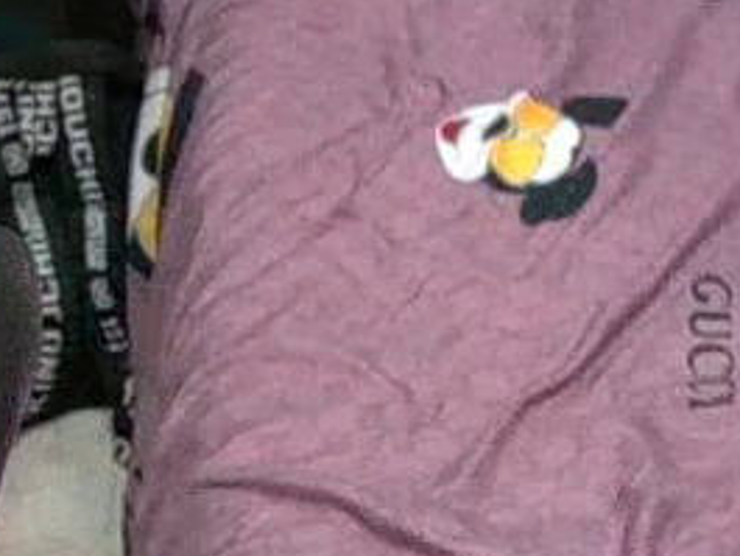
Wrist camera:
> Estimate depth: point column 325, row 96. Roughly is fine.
about 31 in
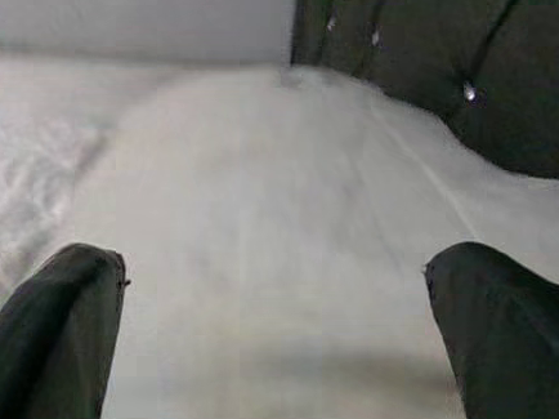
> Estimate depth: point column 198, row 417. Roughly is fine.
about 7 in
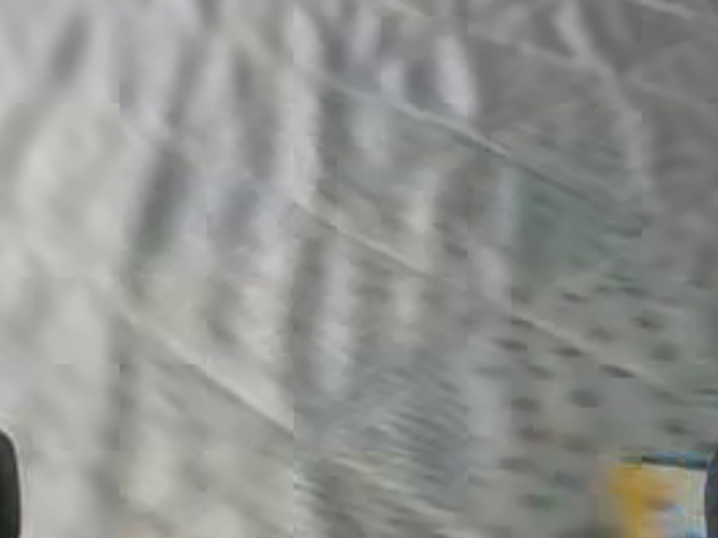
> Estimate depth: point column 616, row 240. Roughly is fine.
about 17 in
